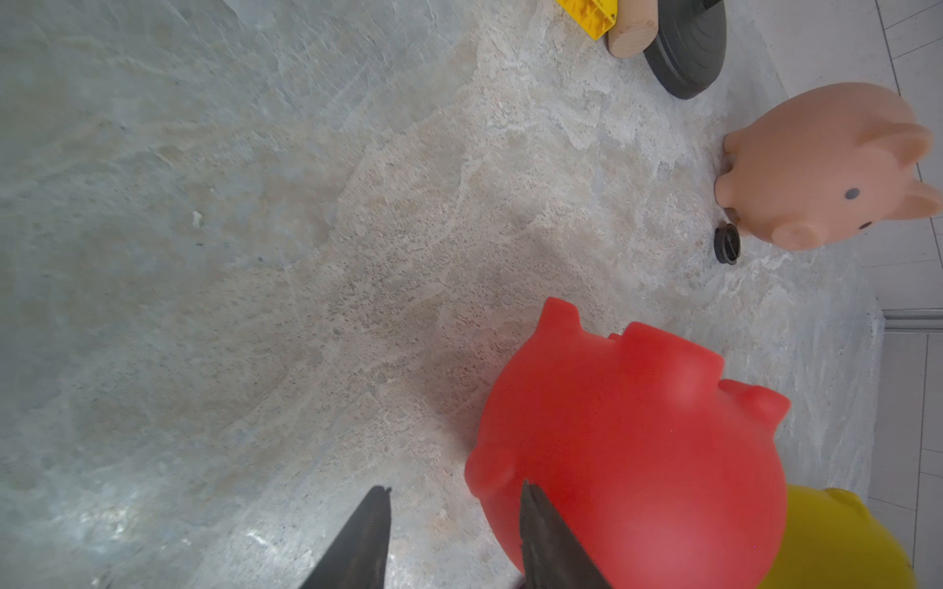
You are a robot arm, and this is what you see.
<question>To back away from the red piggy bank near (614, 420), should the gripper move toward the left or right side of the image?</question>
<answer>left</answer>
<question>Is it false that the red piggy bank near (614, 420) sits left of the photo's centre?</question>
<answer>yes</answer>
